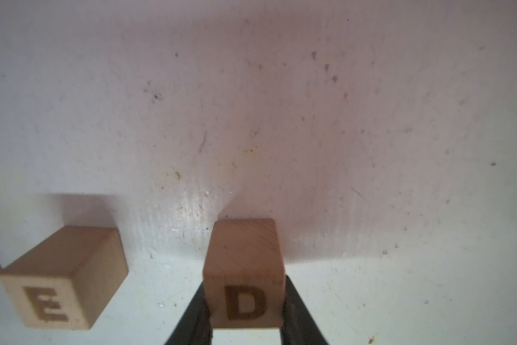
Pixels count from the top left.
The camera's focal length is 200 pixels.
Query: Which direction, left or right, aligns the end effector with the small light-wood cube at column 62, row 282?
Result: left
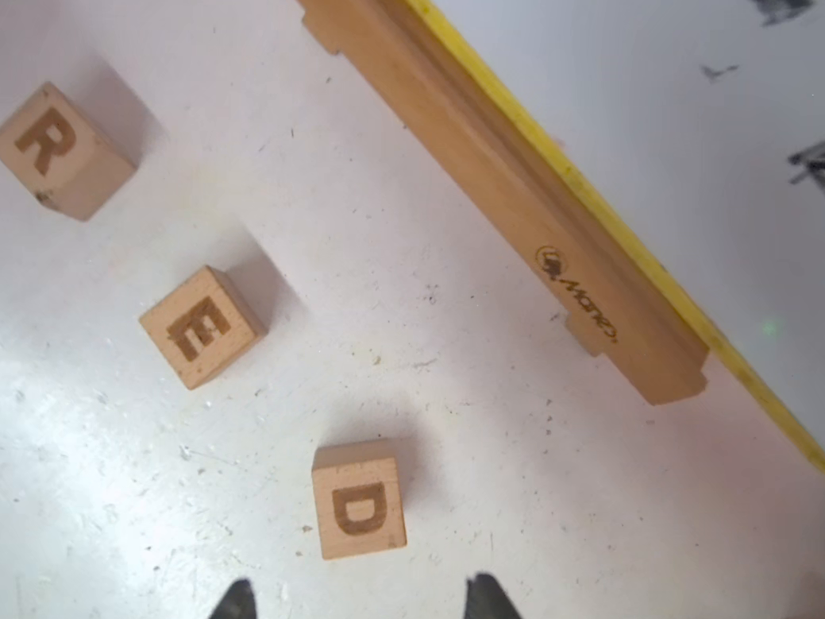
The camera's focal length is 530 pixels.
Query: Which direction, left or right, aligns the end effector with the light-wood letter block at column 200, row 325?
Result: left
